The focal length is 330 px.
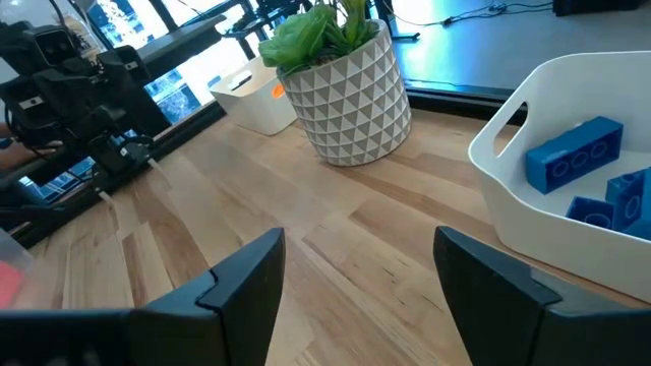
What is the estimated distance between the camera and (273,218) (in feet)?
1.261

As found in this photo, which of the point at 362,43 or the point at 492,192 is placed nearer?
the point at 492,192

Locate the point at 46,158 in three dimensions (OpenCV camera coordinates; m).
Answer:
(-0.514, -0.046, 0.588)

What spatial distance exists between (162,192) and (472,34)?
2.864 m

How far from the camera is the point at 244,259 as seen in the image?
8.0 centimetres

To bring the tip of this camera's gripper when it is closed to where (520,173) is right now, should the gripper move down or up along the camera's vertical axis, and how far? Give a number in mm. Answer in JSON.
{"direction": "up", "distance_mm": 27}

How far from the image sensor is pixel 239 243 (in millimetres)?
372

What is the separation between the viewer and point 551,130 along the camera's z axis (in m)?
0.270

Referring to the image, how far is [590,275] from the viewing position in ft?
0.664

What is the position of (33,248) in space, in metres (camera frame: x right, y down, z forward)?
(-0.544, 0.118, 0.594)

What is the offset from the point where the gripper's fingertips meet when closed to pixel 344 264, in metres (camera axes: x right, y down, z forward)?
(0.001, 0.053, 0.183)

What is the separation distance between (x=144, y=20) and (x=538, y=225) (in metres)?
2.853

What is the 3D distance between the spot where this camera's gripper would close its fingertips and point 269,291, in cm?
3.7

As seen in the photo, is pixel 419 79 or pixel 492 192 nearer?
pixel 492 192

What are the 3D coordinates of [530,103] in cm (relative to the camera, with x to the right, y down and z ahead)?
(15.6, -6.3, 25.6)

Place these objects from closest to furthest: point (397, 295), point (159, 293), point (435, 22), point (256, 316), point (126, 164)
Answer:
point (256, 316) → point (397, 295) → point (159, 293) → point (126, 164) → point (435, 22)

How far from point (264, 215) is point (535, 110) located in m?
0.293

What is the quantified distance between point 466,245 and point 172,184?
575 mm

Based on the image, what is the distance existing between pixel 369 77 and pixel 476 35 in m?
2.806

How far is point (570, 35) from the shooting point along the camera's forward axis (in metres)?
2.105

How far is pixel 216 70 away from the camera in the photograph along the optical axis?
9.542 feet

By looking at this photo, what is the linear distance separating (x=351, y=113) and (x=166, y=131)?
58.8 centimetres

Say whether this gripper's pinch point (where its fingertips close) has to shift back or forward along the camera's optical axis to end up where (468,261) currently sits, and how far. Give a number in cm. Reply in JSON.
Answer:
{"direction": "back", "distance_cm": 2.6}

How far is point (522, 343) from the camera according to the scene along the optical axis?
0.212 feet

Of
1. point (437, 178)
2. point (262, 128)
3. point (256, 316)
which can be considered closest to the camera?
point (256, 316)

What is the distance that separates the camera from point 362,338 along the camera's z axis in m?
0.235

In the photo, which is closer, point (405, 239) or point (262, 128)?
point (405, 239)
